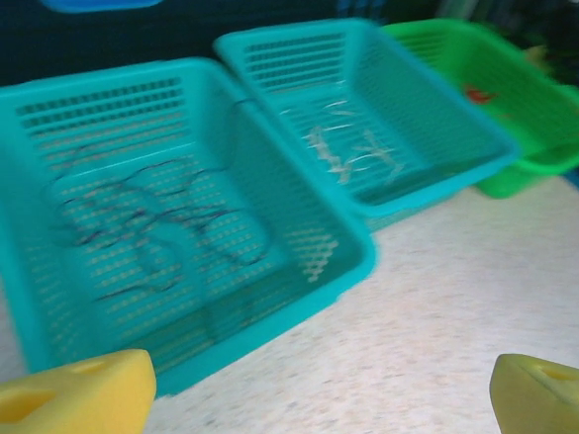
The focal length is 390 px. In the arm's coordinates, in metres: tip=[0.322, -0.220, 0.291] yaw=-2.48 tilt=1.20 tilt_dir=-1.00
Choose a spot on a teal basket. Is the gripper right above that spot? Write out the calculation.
Teal basket: pixel (168, 230)
Going straight down, the gripper lands: below the picture
Gap right in the picture ≈ -0.118 m
Gap up in the picture ≈ 0.243 m
Picture right, in the arm's axes = (cos(yaw), sin(yaw)) = (cos(-2.48), sin(-2.48)) = (-0.789, -0.614)
Picture up, in the arm's axes = (-sin(yaw), cos(yaw)) = (0.614, -0.789)
Move = gap right × picture right + gap up × picture up = -0.118 × (-0.789, -0.614) + 0.243 × (0.614, -0.789) = (0.242, -0.119) m
Goal = tip + move = (0.322, -0.220) + (0.242, -0.119) = (0.564, -0.339) m
Length of the move = √(0.242² + (-0.119)²) = 0.270 m
Lined up (within 0.02 m)? 0.270 ≥ 0.02, so no
